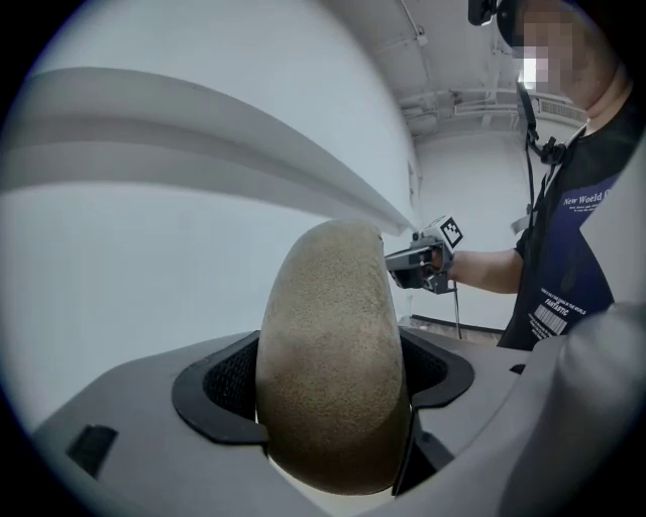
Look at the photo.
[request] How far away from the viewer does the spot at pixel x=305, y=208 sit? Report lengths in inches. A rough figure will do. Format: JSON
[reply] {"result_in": 25}
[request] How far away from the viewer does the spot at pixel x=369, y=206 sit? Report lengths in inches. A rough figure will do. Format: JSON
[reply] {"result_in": 45}
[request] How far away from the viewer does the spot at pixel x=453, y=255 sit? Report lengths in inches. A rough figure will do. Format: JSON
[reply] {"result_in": 10}
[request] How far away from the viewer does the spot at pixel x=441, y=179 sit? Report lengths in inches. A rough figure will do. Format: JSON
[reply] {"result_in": 79}
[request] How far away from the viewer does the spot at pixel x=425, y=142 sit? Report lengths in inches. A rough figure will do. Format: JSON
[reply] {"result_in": 81}
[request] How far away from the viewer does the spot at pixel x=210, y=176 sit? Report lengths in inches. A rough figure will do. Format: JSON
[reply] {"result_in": 13}
